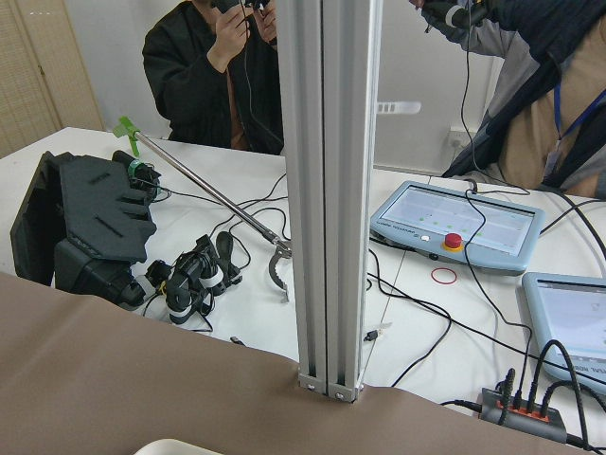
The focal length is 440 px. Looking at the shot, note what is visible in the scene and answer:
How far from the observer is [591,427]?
0.532 metres

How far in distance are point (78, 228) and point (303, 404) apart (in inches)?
18.16

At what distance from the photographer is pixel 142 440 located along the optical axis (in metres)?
0.444

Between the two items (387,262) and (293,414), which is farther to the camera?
(387,262)

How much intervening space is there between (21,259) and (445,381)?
0.663 meters

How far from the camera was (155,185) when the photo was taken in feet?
3.209

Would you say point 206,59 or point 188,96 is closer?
point 206,59

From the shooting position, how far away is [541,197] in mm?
966

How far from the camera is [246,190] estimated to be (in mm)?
1064

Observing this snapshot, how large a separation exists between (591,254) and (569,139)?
0.435m

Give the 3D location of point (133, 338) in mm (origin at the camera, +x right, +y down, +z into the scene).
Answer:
(-215, 142, 554)

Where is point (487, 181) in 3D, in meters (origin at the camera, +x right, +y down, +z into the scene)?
(0.551, -0.134, 1.320)

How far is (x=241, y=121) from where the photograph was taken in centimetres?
142.2

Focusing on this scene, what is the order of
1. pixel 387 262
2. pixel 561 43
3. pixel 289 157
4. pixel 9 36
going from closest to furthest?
pixel 289 157 < pixel 387 262 < pixel 561 43 < pixel 9 36

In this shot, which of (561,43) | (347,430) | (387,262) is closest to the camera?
(347,430)

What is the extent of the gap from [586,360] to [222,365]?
0.481 meters

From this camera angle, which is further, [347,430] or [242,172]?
[242,172]

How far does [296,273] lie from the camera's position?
39.0cm

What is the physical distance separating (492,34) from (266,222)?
857 millimetres

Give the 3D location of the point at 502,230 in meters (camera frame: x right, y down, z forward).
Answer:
(0.372, 0.009, 0.821)

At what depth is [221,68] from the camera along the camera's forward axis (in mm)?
1136

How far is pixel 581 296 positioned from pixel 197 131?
1.135 m

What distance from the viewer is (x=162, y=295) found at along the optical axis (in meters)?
0.769
